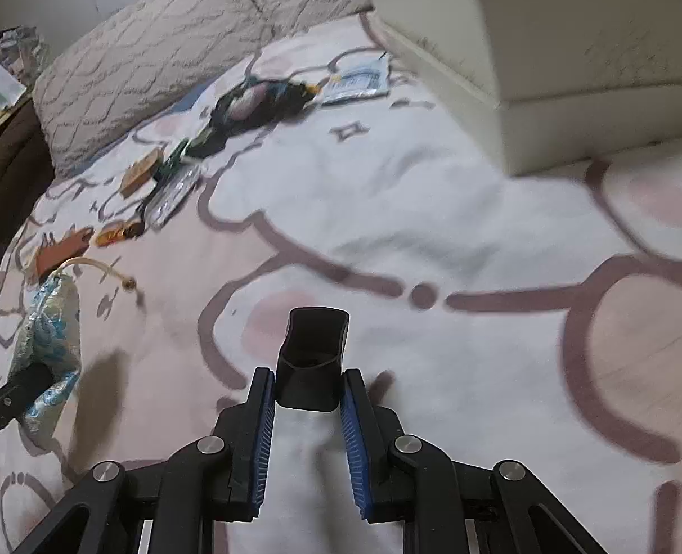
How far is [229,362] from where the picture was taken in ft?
0.553

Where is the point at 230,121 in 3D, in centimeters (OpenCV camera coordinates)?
(-11.6, -17.0, 33.5)

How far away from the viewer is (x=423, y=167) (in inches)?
8.22

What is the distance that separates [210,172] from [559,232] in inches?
11.71

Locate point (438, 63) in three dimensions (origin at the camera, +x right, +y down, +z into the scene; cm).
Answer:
(7.2, -15.1, 20.7)

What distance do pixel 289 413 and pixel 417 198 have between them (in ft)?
0.438

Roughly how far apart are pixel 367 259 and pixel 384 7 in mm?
287

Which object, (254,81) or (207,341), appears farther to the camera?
(254,81)

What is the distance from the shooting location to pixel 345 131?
0.260m

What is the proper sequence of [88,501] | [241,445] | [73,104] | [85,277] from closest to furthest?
[88,501] < [241,445] < [85,277] < [73,104]

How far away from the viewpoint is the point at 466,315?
0.451 feet

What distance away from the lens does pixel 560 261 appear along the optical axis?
0.428ft

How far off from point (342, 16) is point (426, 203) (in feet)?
2.011

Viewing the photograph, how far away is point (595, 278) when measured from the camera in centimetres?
11.9

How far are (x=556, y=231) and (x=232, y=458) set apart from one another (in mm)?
157

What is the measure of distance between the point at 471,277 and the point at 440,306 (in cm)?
2.0

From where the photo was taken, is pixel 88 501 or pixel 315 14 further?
pixel 315 14

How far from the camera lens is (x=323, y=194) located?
0.738 ft

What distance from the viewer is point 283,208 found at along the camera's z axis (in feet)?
0.760

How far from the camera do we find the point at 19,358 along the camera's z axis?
12.9cm

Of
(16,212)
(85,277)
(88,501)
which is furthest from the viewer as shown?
(16,212)

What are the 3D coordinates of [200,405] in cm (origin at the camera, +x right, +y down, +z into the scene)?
(-7.1, 6.6, 15.8)

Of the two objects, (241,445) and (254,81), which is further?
(254,81)
